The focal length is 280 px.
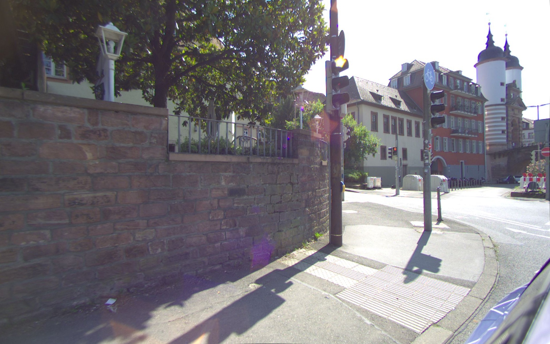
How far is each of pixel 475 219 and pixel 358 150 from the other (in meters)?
18.5

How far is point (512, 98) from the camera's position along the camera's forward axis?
56.7 metres

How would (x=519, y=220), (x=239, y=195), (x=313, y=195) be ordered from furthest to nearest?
(x=519, y=220) > (x=313, y=195) > (x=239, y=195)

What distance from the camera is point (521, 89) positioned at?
5882 cm

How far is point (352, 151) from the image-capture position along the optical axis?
1121 inches

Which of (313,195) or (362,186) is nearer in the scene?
(313,195)

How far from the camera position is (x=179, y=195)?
11.2 feet

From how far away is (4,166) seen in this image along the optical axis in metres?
2.41

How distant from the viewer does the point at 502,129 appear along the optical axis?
56027mm

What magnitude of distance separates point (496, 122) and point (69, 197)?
7164 cm

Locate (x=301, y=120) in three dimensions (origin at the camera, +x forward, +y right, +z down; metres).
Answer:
(5.50, 0.59, -0.90)

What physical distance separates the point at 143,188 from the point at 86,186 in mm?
542

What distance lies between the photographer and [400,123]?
1504 inches

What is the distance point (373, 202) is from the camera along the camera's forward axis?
12102mm

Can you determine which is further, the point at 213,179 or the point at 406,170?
the point at 406,170

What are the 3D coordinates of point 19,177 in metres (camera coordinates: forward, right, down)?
(2.47, -2.19, 0.07)

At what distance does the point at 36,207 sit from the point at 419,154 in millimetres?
45715

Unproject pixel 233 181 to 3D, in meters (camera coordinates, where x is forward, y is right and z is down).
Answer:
(3.89, -0.51, 0.16)

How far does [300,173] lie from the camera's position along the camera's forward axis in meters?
4.93

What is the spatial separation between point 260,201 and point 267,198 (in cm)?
14

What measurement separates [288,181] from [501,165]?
6851cm

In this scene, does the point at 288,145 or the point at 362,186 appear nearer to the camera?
the point at 288,145

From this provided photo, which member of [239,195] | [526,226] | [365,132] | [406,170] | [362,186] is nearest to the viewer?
[239,195]
